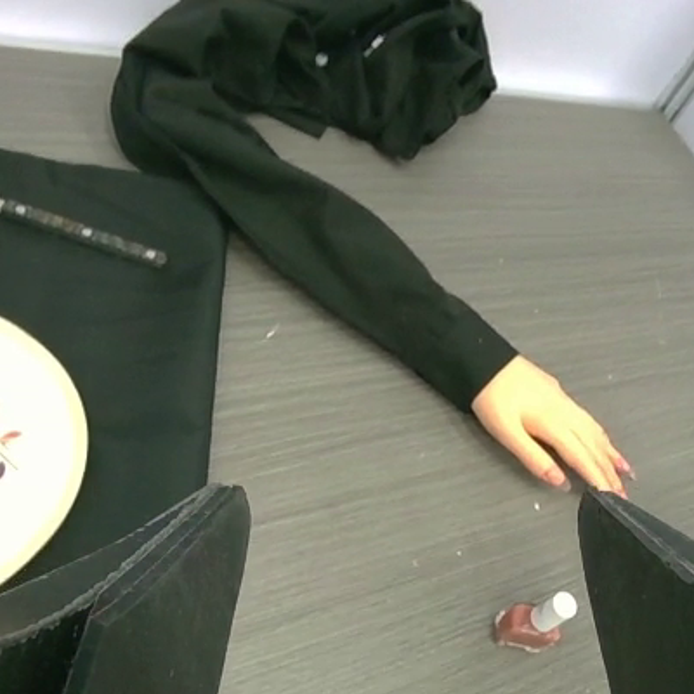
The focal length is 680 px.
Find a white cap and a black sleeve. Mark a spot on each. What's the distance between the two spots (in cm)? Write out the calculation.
White cap: pixel (559, 608), depth ~ 39.8 cm
Black sleeve: pixel (177, 120), depth ~ 51.1 cm
Gap in the image plane ~ 42.9 cm
Depth gap = 51.1 - 39.8 = 11.3 cm
Total distance = sqrt(gap in the image plane**2 + depth gap**2) = sqrt(42.9**2 + 11.3**2) = 44.4 cm
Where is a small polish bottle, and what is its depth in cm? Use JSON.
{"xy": [524, 625], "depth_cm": 42.8}
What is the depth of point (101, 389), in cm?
42.9
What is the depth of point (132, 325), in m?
0.46
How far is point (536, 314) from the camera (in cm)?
63.0
